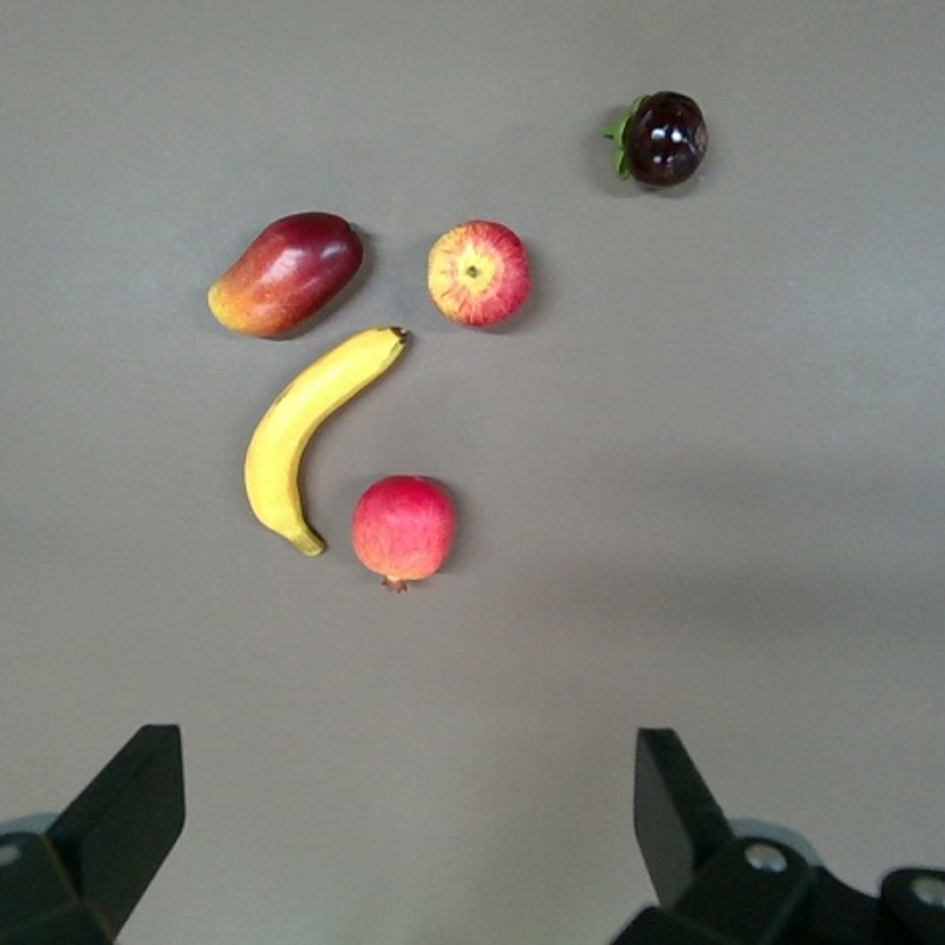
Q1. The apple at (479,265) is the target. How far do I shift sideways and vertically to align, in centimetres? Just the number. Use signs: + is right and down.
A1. [2.5, -17.4]

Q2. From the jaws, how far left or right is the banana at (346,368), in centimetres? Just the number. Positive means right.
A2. -7.2

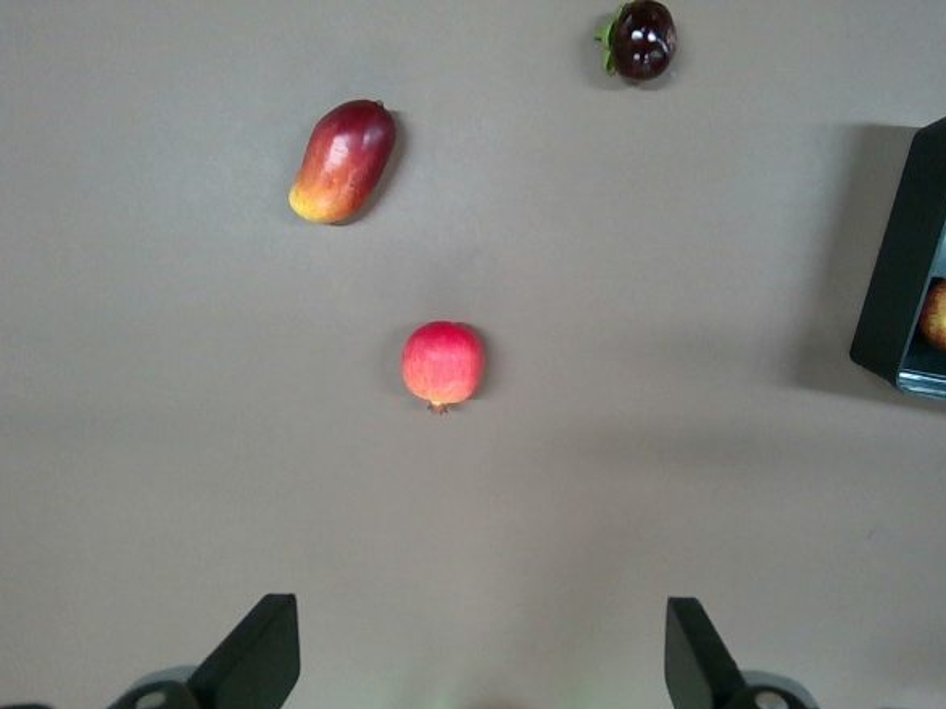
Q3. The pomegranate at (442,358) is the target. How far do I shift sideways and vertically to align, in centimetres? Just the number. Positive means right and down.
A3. [-6.1, -5.9]

